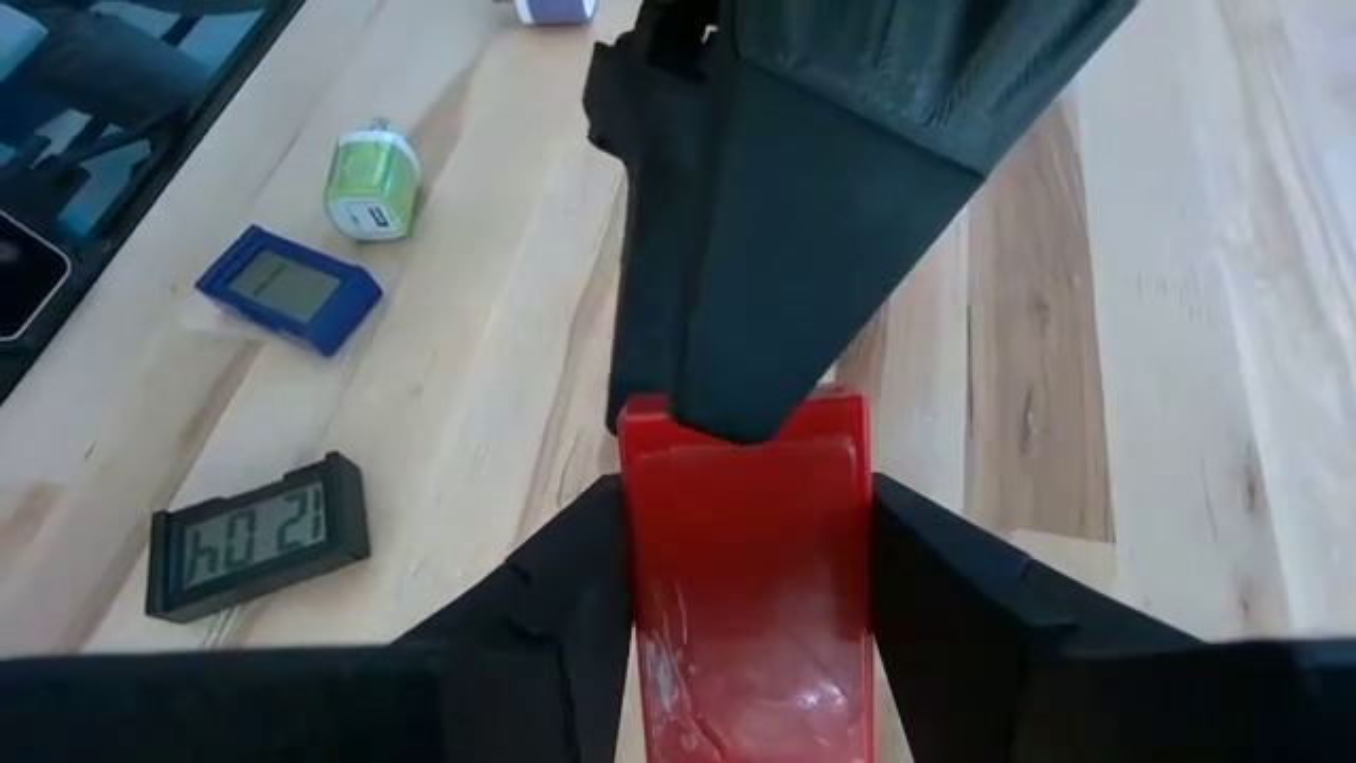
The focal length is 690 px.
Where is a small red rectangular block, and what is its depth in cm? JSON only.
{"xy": [751, 511], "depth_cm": 9.3}
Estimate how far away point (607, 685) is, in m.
0.08
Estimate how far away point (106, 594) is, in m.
0.23
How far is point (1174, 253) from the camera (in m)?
0.25
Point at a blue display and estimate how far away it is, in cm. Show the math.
Pixel: (299, 293)
Edge pixels: (270, 330), (308, 249)
Size in pixels = sqrt((308 - 270)^2 + (330 - 249)^2) = 89 px
Real size: about 3.6 cm
Distance from the camera = focal length * real size / size in pixels = 690 * 3.6 / 89 = 27.9 cm
